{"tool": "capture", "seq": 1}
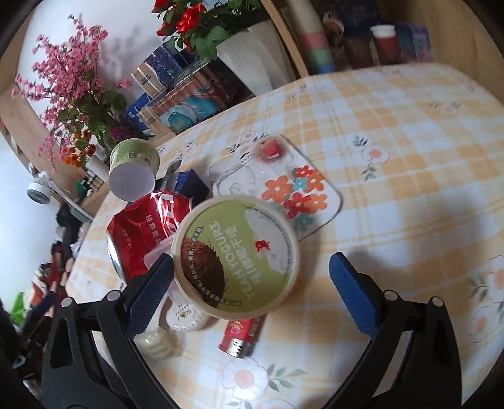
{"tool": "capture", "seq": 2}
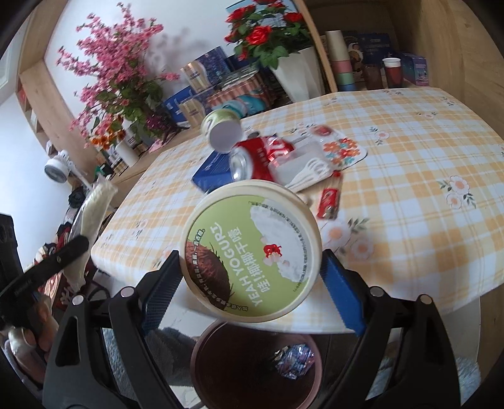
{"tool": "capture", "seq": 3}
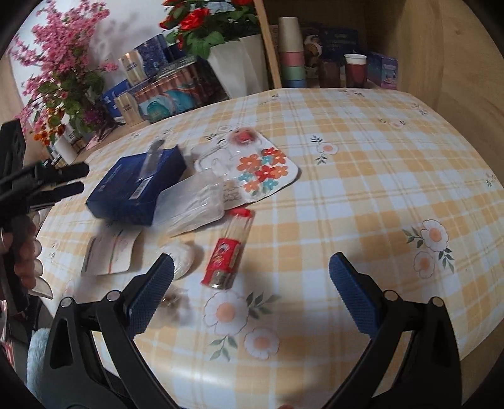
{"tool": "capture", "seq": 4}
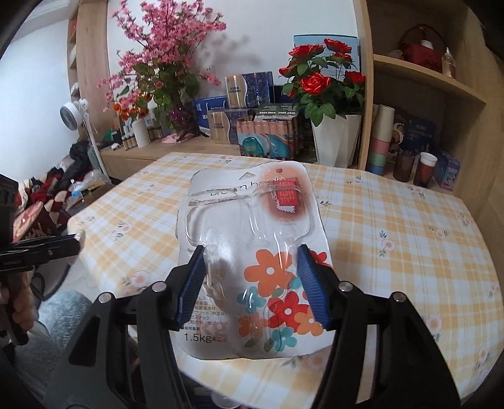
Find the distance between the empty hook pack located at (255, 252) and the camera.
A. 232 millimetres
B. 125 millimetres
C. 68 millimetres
B
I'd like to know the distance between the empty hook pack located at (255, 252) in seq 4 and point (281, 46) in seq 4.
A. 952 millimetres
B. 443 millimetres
A
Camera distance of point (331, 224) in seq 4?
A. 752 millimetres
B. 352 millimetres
B
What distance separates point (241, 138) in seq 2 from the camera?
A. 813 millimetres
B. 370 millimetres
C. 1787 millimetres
B
